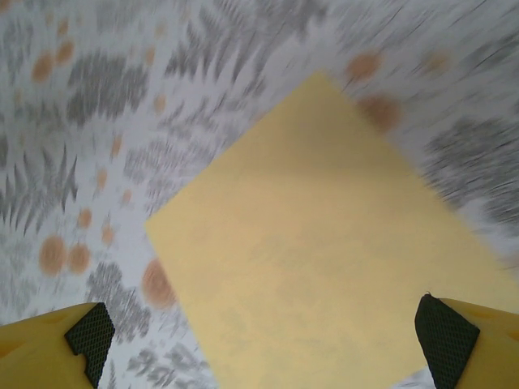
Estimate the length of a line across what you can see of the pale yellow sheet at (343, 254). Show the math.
Real size ≈ 19.4 cm
Edges: (214, 370), (423, 184)
Size in pixels = √((423 - 214)² + (370 - 184)²) = 280 px
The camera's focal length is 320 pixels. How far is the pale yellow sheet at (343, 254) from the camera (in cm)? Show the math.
Depth = focal length × real size / size in pixels = 320 × 19.4 / 280 = 22.2 cm
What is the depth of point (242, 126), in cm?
25.6
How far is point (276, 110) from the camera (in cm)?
24.6
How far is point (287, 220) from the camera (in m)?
0.227
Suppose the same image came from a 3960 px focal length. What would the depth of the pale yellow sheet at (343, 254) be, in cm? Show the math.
Depth = focal length × real size / size in pixels = 3960 × 19.4 / 280 = 274.4 cm
